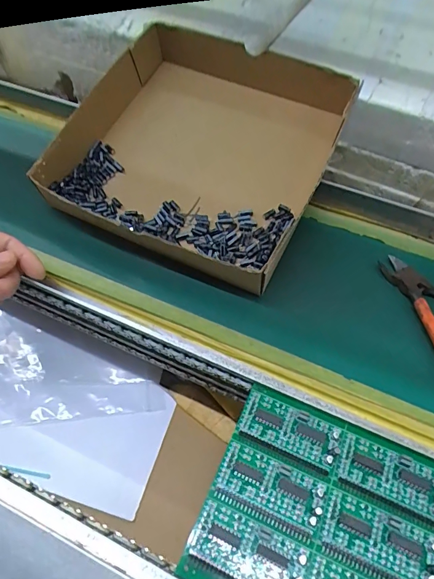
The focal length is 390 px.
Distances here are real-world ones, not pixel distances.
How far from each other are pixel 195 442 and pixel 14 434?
164 mm

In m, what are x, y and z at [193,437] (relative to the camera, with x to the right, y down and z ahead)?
(-0.021, 0.136, 0.363)

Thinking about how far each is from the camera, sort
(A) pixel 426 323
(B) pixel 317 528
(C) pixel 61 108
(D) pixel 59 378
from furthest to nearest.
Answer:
(C) pixel 61 108, (D) pixel 59 378, (A) pixel 426 323, (B) pixel 317 528

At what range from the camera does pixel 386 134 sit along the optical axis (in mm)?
427

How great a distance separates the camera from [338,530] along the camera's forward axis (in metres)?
0.24

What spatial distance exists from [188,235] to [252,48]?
0.26 m

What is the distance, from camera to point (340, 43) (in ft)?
1.54

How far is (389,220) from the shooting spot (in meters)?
0.37

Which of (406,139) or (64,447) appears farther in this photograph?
(406,139)

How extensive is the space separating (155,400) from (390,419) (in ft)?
0.69

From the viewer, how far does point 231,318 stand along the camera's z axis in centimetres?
31.4

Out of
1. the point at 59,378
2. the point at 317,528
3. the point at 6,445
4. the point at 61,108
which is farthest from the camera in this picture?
the point at 61,108

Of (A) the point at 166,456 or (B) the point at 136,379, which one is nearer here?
(A) the point at 166,456

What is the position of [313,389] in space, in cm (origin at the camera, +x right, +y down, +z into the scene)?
(6.9, 7.1, 28.0)

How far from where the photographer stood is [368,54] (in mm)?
461

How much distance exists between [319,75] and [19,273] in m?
0.33

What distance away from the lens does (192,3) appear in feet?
1.53

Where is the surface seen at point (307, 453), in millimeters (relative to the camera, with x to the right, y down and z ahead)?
(60, 110, 264)

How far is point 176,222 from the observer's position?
0.36m

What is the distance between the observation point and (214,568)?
8.94 inches

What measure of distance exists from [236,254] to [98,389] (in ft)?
0.63

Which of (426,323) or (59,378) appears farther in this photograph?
(59,378)

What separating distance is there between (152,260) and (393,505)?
249 millimetres
